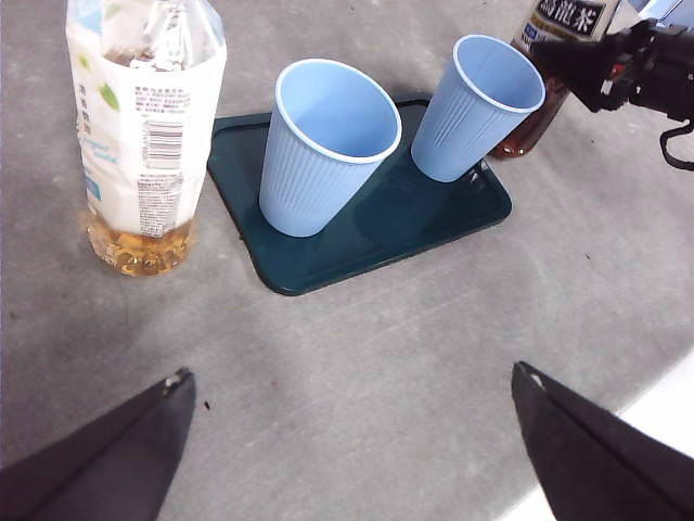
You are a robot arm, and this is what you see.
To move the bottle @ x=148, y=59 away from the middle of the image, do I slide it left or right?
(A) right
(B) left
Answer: B
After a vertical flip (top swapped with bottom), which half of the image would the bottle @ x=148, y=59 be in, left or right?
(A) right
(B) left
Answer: B
